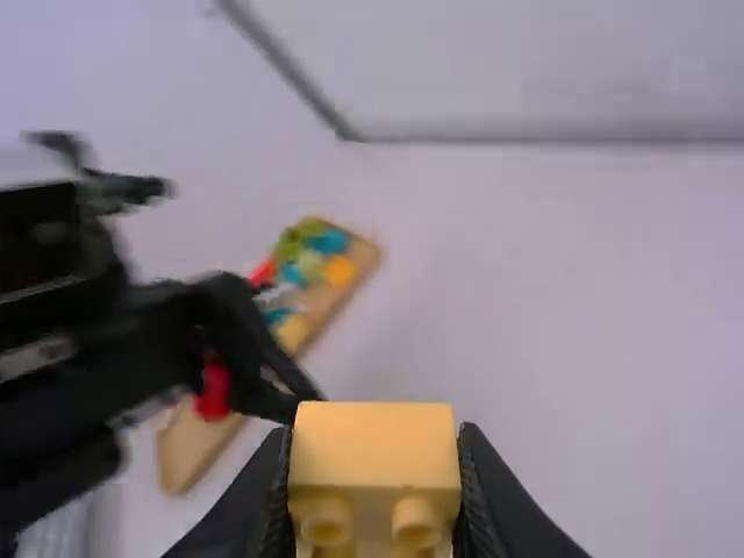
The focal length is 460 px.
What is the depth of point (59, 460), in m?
0.170
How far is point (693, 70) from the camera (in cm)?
31.6
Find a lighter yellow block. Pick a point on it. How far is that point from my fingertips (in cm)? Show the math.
Where the fingertips would meet: at (376, 451), depth ≈ 9.5 cm
Lighter yellow block: at (373, 465), depth ≈ 8.2 cm
Ahead = object depth − fingertip depth = 8.2 − 9.5 = -1.3 cm
Right of the fingertips ≈ -0.1 cm
Down from the fingertips ≈ -0.2 cm
Total distance = √(ahead² + right² + down²) = √((-1.3)² + (-0.1)² + (-0.2)²) = 1.3 cm
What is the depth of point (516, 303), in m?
0.370
